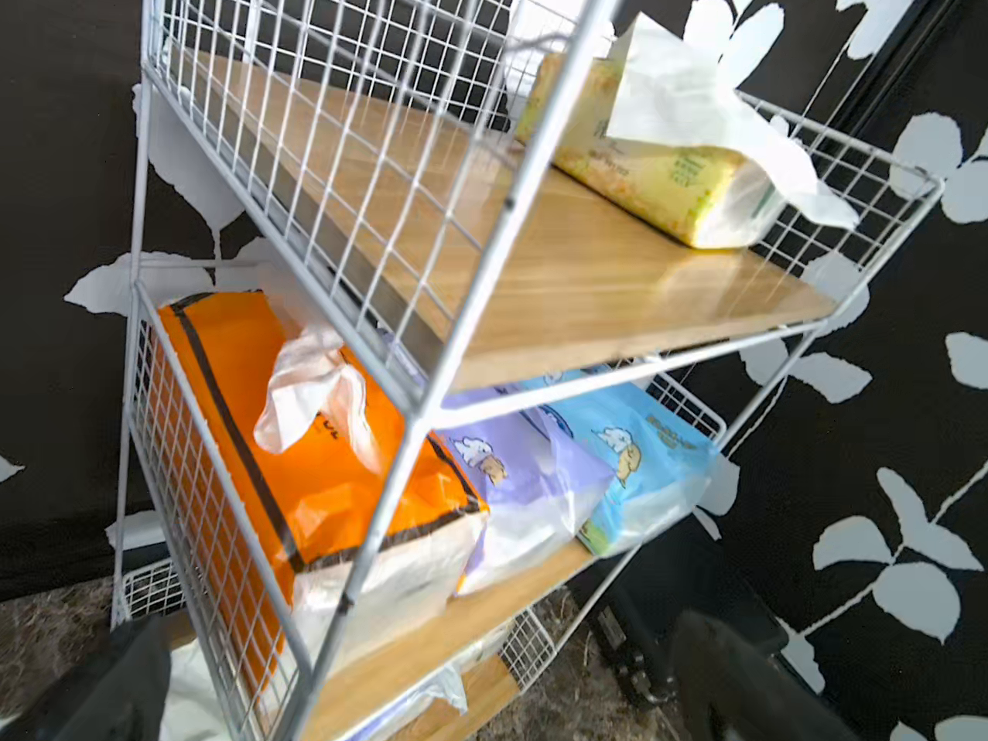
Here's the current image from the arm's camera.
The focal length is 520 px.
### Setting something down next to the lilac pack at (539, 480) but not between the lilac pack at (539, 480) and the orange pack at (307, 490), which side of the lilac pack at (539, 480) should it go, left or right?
right

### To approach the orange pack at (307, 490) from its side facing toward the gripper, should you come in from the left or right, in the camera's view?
right

